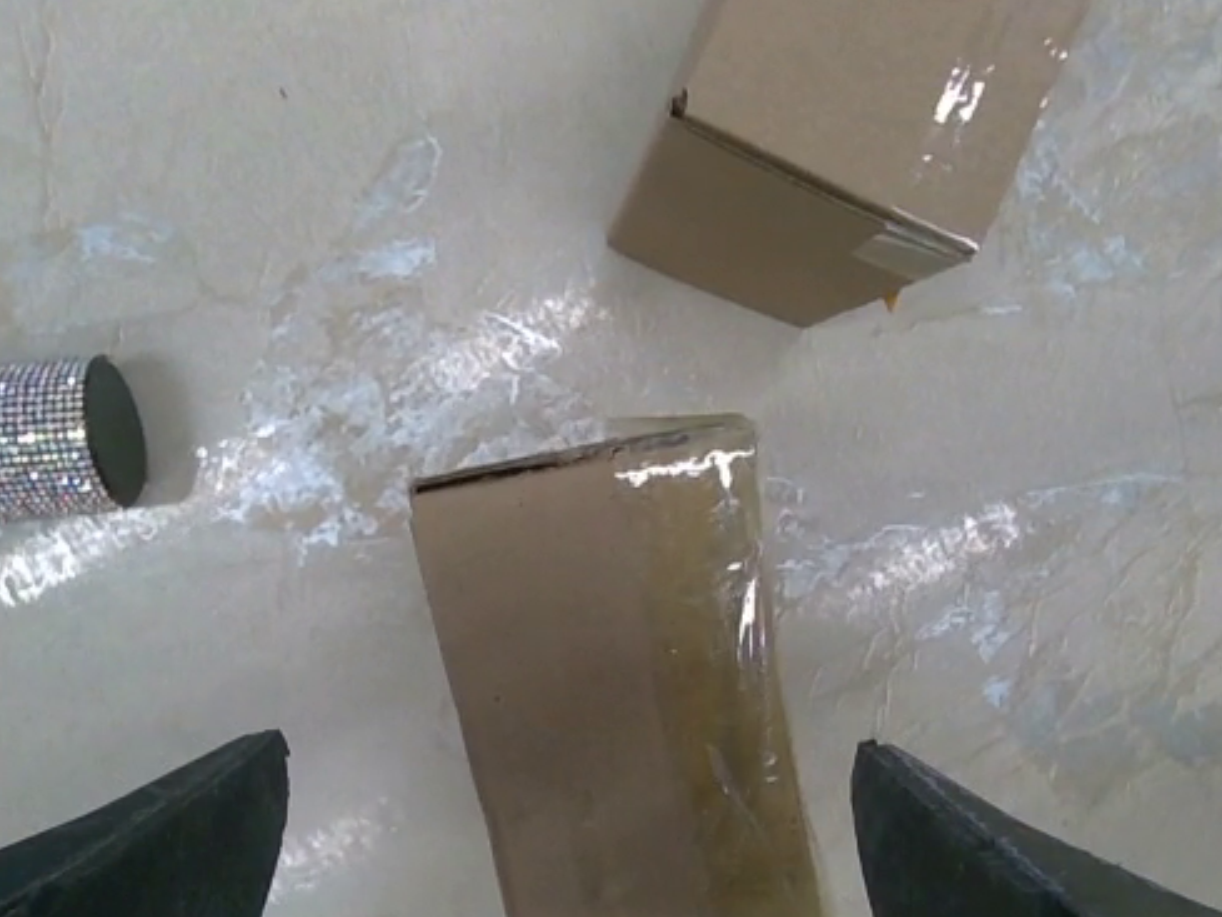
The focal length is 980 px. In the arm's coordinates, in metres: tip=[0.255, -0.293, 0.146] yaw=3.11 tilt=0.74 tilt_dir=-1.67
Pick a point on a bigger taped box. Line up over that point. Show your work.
Bigger taped box: pixel (848, 126)
Going straight down, the gripper lands at: (565, 715)
Error right in the image ≈ 0.049 m
Error up in the image ≈ 0.104 m
Image right, in the arm's axes = (cos(yaw), sin(yaw)) = (cos(3.11), sin(3.11)) = (-1.000, 0.032)
Image up, in the arm's axes = (-sin(yaw), cos(yaw)) = (-0.032, -1.000)
Move = error right × image right + error up × image up = 0.049 × (-1.000, 0.032) + 0.104 × (-0.032, -1.000) = (-0.052, -0.102) m
Goal = tip + move = (0.255, -0.293) + (-0.052, -0.102) = (0.203, -0.395) m
Distance to move = √((-0.052)² + (-0.102)²) = 0.114 m
Lined up before moving (within 0.02 m)? 0.114 ≥ 0.02, so no
